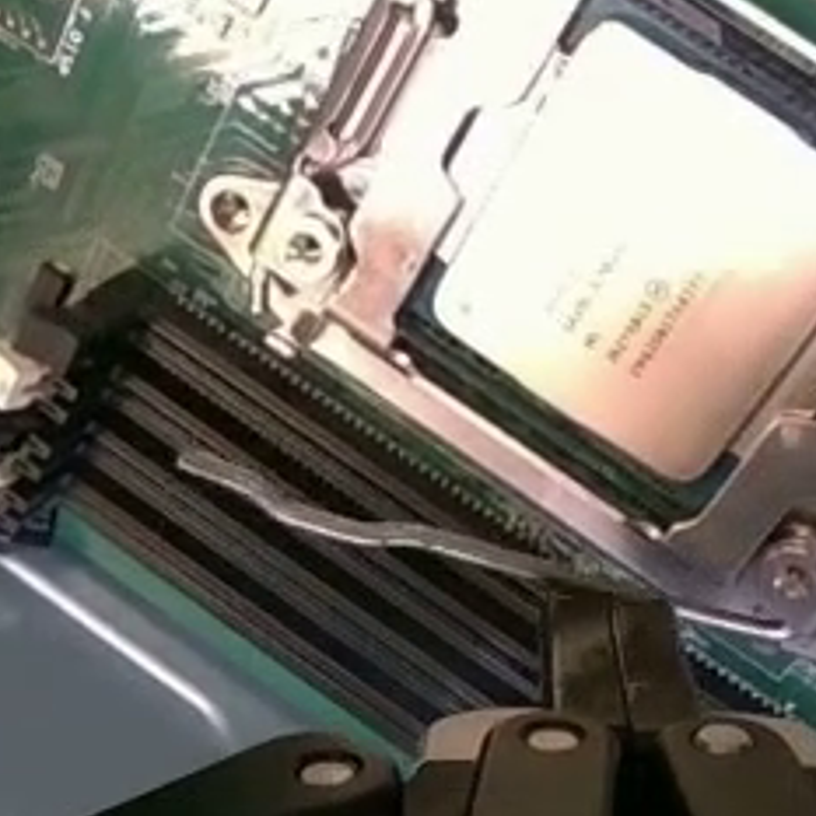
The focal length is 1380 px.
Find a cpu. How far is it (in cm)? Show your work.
Position in the image: (660, 246)
Edges: (546, 404), (756, 107)
Span in pixels = √((756 - 546)² + (404 - 107)²) = 364 px
True span ≈ 4.2 cm
Distance = focal length · true span / span in pixels = 1380 · 4.2 / 364 = 15.9 cm
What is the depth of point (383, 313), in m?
0.165
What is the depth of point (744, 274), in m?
0.149
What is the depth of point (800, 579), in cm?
16.1
